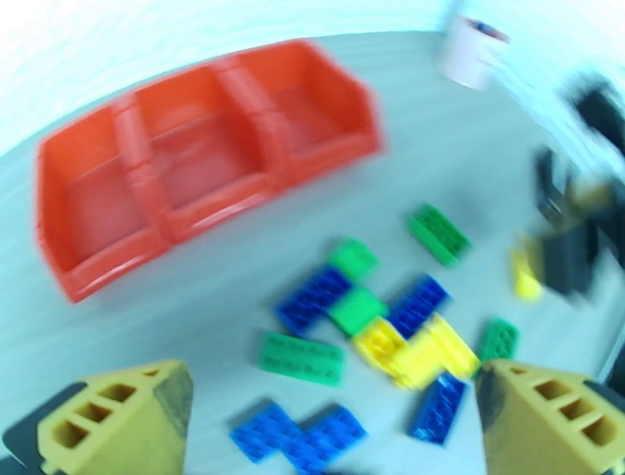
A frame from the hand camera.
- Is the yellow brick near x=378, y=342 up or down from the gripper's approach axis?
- down
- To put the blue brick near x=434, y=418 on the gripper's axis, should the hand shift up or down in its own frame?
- down
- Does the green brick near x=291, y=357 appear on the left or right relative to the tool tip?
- left
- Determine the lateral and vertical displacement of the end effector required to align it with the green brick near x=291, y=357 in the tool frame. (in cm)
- left 3.0 cm / down 11.7 cm
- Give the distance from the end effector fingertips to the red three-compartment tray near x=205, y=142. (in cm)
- approx. 33.7 cm
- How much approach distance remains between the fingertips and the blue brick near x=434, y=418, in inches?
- approx. 2.8 in
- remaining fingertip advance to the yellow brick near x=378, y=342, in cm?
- approx. 12.8 cm
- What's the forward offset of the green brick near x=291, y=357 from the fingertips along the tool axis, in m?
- approx. 0.111 m
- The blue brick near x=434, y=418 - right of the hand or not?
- yes
